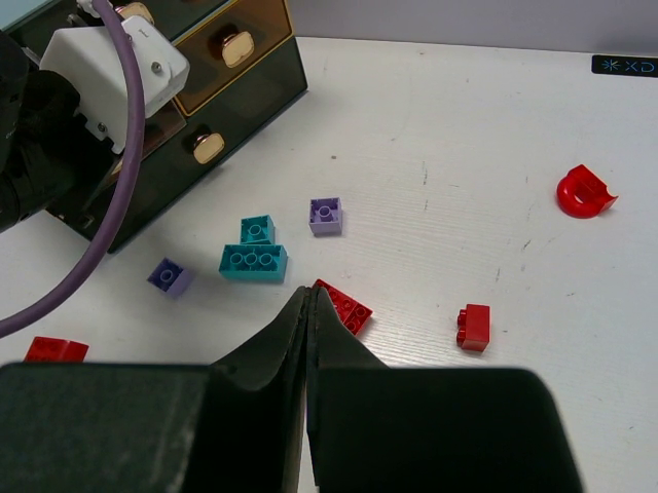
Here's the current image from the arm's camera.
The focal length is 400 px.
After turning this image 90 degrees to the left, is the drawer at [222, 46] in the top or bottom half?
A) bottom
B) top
A) bottom
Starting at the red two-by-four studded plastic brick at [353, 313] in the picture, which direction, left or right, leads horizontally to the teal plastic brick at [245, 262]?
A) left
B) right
A) left
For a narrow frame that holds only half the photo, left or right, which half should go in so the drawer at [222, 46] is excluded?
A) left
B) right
B) right
